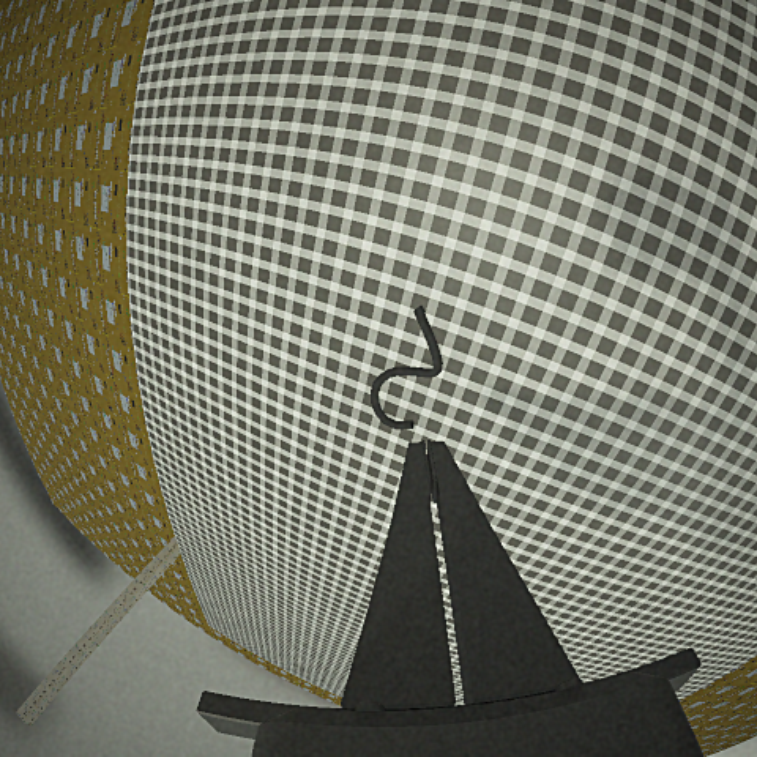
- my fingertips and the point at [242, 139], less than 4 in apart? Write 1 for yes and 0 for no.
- 0
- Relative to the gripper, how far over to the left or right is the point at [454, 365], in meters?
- Close to 0.03 m to the right.
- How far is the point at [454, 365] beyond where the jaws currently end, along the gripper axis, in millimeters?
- Roughly 102 mm ahead of the tips.
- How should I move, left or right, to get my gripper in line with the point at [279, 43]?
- The point at [279, 43]? left.
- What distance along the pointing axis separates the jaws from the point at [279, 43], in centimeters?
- 11 cm more.
